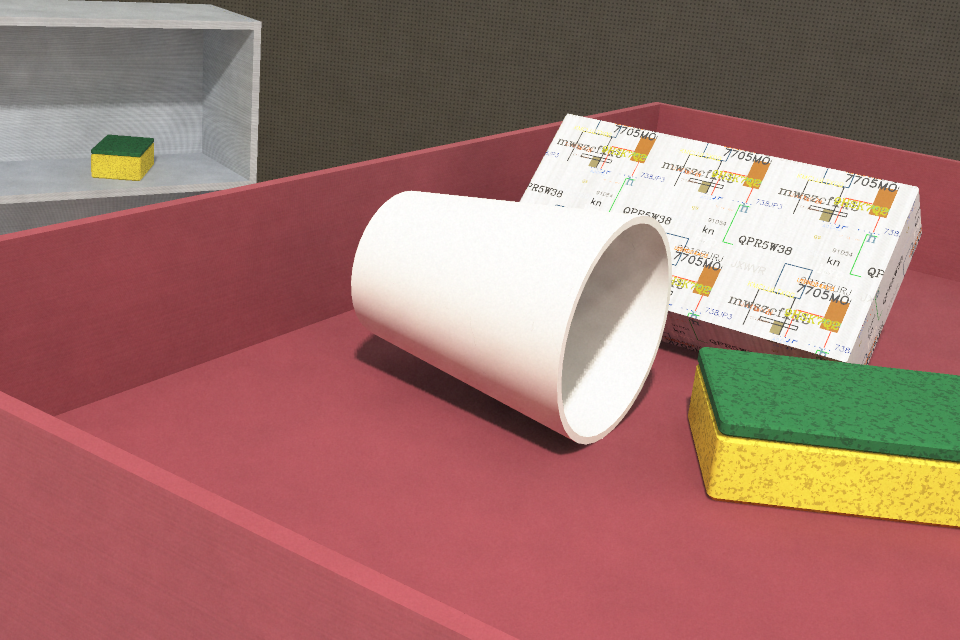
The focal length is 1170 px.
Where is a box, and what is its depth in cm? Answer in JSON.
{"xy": [747, 237], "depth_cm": 54.2}
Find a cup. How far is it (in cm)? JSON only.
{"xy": [520, 301], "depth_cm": 42.5}
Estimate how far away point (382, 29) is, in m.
3.30
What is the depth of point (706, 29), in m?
3.14
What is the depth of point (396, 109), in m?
3.36
